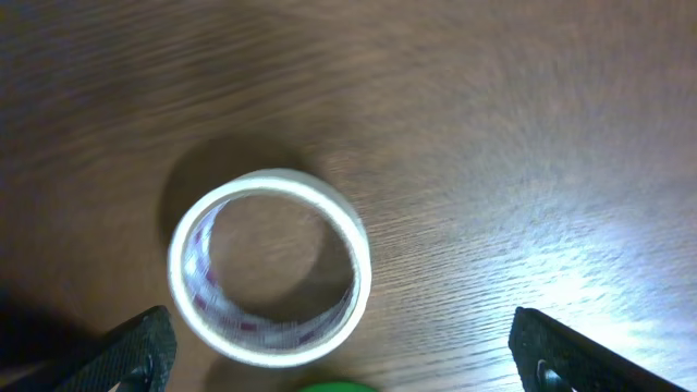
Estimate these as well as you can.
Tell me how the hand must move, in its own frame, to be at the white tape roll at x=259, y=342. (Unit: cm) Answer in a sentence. 4.3 centimetres to the left, 6.8 centimetres down and 5.7 centimetres forward to get there.
